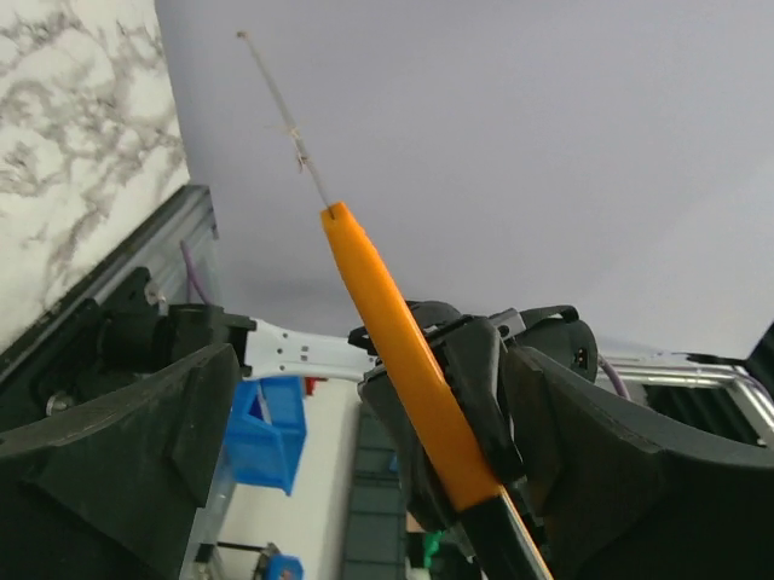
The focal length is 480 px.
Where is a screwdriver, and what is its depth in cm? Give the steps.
Location: (506, 550)
Opposite edges: (364, 322), (404, 300)
Size in pixels = sqrt((404 - 364)**2 + (322 - 300)**2) = 46 px
Real size ~ 1.3 cm
Depth = focal length * real size / size in pixels = 480 * 1.3 / 46 = 13.6 cm
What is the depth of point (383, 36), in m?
0.59
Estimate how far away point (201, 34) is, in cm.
59.0
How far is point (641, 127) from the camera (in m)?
0.64
